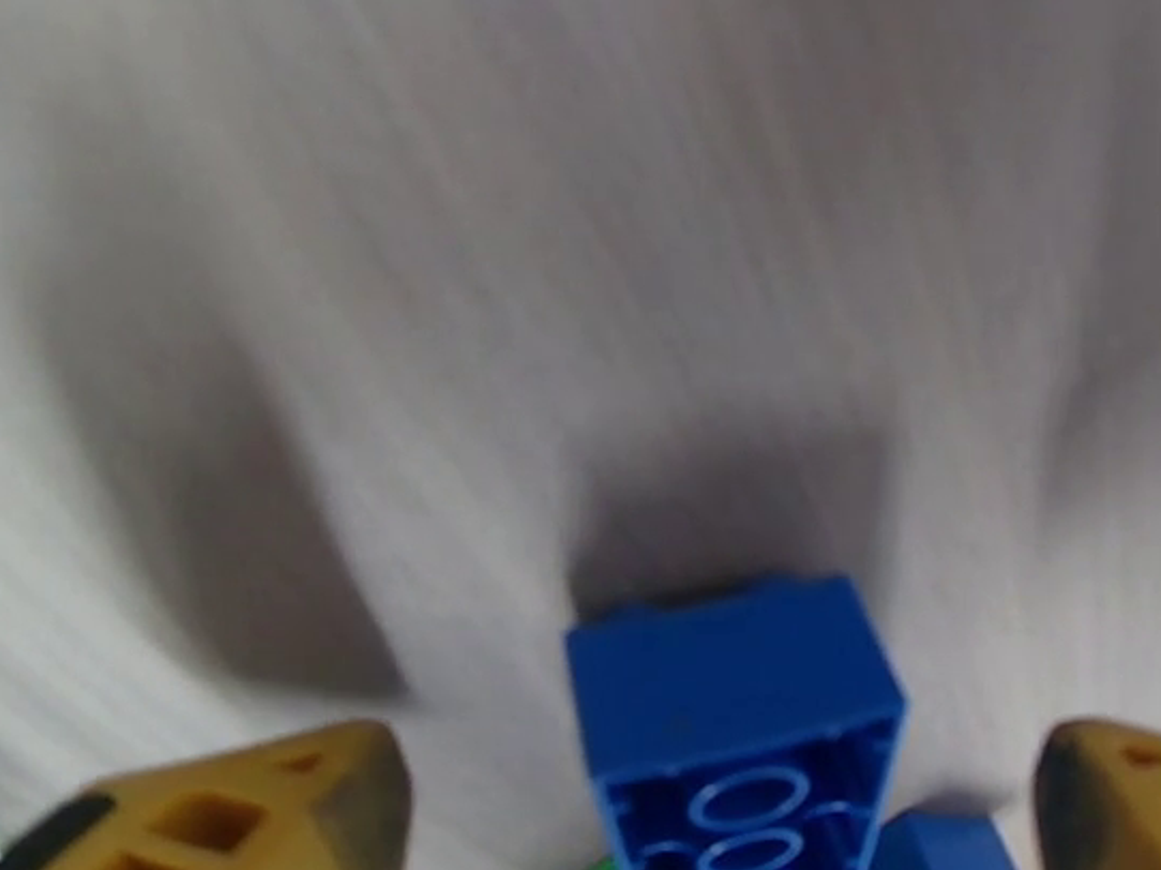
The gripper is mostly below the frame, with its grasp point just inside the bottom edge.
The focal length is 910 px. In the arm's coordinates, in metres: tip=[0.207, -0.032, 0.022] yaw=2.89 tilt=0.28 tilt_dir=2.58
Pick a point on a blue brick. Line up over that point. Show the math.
Blue brick: at (737, 729)
Going straight down, the gripper lands at: (721, 785)
Gap right in the image ~ 0.000 m
Gap up in the image ~ 0.017 m
Image right, in the arm's axes = (cos(yaw), sin(yaw)) = (cos(2.89), sin(2.89)) = (-0.969, 0.249)
Image up, in the arm's axes = (-sin(yaw), cos(yaw)) = (-0.249, -0.969)
Move = gap right * image right + gap up * image up = 0.000 * (-0.969, 0.249) + 0.017 * (-0.249, -0.969) = (-0.004, -0.016) m
Target = tip + move = (0.207, -0.032) + (-0.004, -0.016) = (0.203, -0.048) m
Length of the move = sqrt((-0.004)**2 + (-0.016)**2) = 0.016 m
Lined up already (within 0.02 m)? 0.016 < 0.02, so yes
